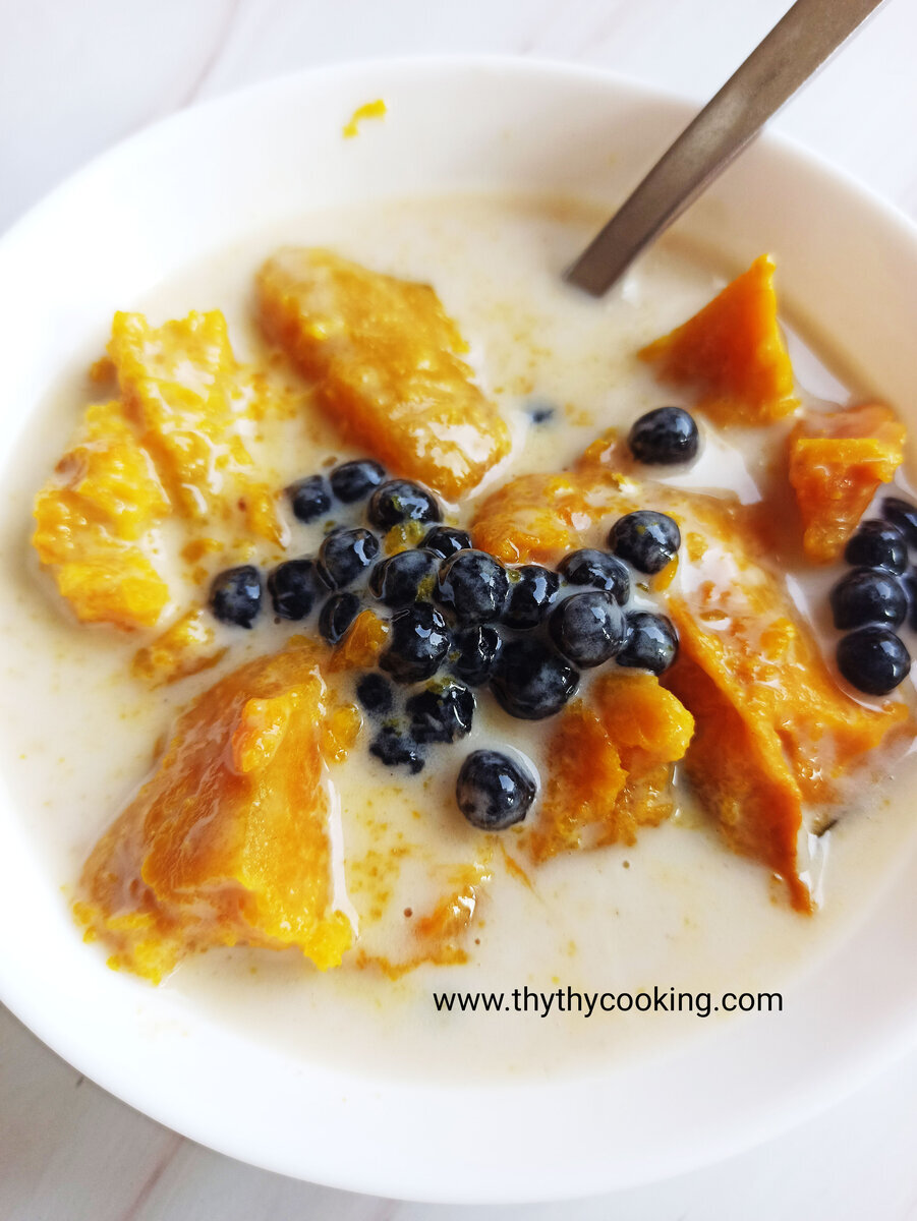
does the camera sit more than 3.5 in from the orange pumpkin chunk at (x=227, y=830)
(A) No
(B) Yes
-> B
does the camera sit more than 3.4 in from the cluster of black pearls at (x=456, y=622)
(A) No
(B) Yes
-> B
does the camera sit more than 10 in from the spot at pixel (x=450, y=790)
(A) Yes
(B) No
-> B
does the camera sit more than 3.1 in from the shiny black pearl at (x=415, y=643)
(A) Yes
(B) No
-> A
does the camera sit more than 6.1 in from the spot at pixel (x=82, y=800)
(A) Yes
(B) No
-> A
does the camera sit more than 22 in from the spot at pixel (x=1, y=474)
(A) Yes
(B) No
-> B
